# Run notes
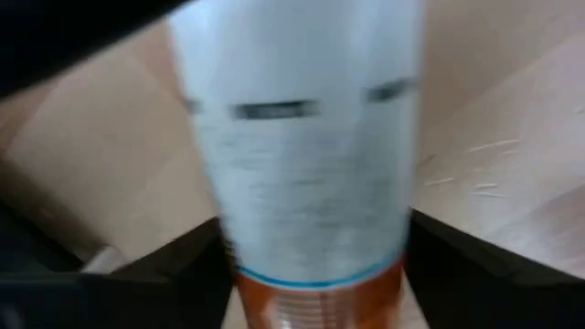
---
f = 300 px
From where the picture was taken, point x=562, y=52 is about 7.6 cm away.
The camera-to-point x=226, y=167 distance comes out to 6.2 cm.
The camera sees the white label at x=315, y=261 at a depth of 6.6 cm.
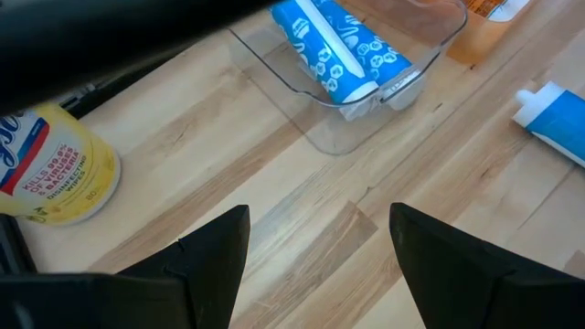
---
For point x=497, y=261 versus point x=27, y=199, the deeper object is point x=27, y=199.
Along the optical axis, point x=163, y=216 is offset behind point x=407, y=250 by 22.9 cm.
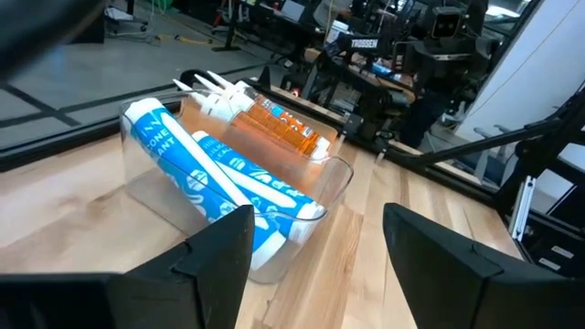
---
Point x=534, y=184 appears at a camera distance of 68.3 cm.
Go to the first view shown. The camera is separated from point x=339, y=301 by 7.1 cm.
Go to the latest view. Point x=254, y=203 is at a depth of 33.6 cm.
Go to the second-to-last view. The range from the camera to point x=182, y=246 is 7.2 cm.
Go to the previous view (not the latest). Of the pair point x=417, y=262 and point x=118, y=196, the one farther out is point x=118, y=196.
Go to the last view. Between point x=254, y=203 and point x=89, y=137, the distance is 27.2 cm.
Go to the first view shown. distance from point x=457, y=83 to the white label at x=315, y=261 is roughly 6.3 cm
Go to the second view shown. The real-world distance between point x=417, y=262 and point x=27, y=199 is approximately 31.8 cm.
